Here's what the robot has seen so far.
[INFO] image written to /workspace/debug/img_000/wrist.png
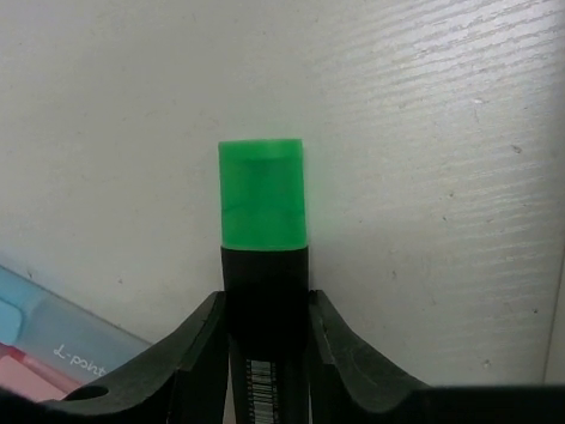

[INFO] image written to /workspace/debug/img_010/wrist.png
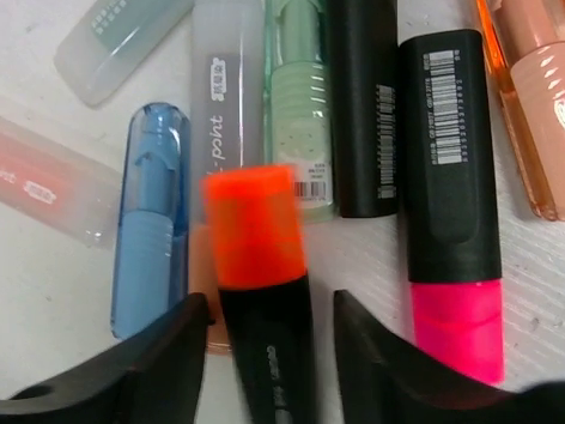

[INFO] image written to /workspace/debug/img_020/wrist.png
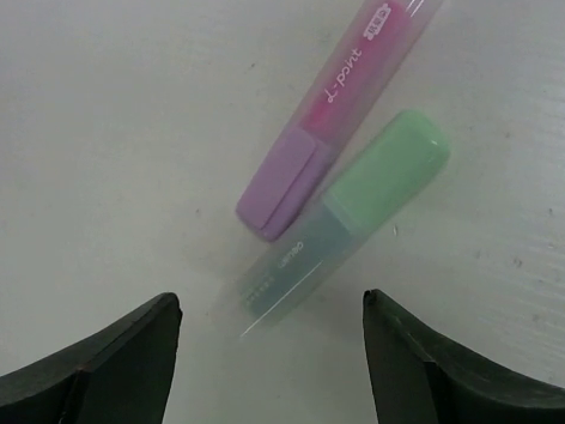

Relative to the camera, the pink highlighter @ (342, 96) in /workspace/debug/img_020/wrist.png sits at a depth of 7.0 inches.
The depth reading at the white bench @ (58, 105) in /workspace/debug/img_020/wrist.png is 10.0 inches.
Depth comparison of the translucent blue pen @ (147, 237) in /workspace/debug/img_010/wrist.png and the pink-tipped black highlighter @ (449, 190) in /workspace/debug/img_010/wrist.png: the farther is the translucent blue pen.
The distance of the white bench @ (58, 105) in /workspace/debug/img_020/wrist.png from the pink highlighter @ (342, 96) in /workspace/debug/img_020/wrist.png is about 6.3 inches.
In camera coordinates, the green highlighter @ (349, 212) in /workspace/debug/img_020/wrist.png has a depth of 6.7 inches.
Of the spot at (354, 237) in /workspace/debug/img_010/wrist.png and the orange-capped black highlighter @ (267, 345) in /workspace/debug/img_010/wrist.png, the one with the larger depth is the spot at (354, 237) in /workspace/debug/img_010/wrist.png.
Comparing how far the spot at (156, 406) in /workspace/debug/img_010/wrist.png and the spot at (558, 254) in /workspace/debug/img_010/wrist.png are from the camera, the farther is the spot at (558, 254) in /workspace/debug/img_010/wrist.png.
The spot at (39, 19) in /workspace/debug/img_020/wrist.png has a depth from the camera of 10.3 inches.
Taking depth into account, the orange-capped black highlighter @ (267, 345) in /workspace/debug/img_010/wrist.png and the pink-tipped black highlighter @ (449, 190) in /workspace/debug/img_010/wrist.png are 2.7 inches apart.
